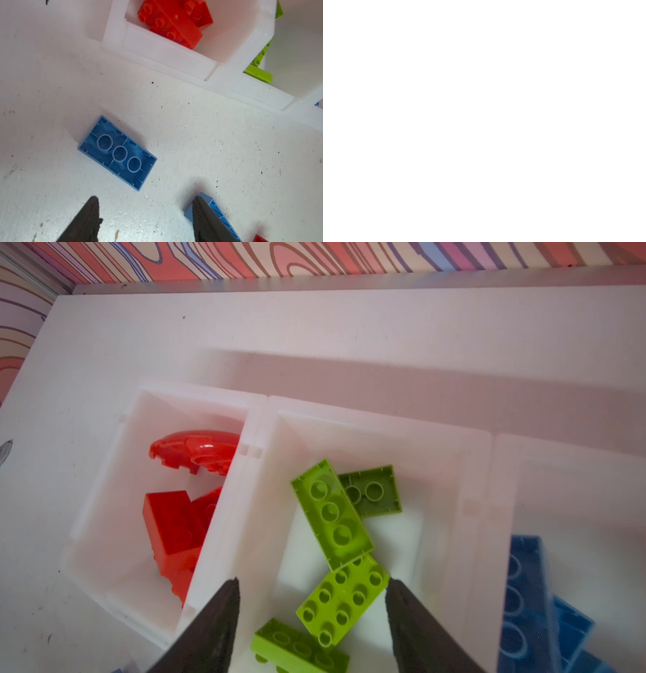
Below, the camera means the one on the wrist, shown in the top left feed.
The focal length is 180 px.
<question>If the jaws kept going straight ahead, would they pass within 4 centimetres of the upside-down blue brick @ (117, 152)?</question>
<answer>yes</answer>
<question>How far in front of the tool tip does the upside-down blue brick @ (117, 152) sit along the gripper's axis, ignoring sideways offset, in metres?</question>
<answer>About 0.059 metres.</answer>
